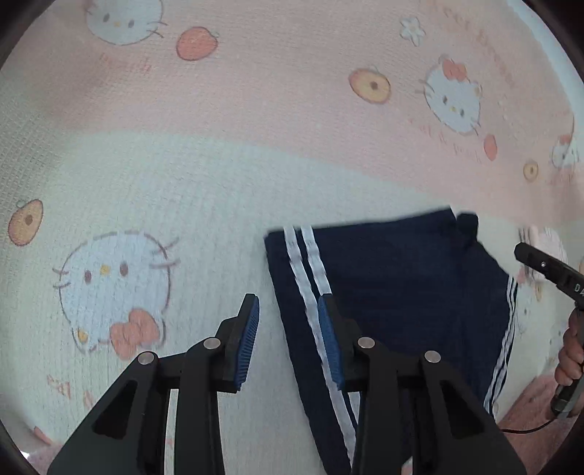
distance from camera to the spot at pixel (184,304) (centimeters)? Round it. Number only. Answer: 16
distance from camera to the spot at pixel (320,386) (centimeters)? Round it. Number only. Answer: 15
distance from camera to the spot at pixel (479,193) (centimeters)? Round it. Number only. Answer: 29
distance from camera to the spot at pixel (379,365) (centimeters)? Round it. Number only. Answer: 7
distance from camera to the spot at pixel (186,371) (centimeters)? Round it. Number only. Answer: 6
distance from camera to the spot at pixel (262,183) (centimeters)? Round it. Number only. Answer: 21
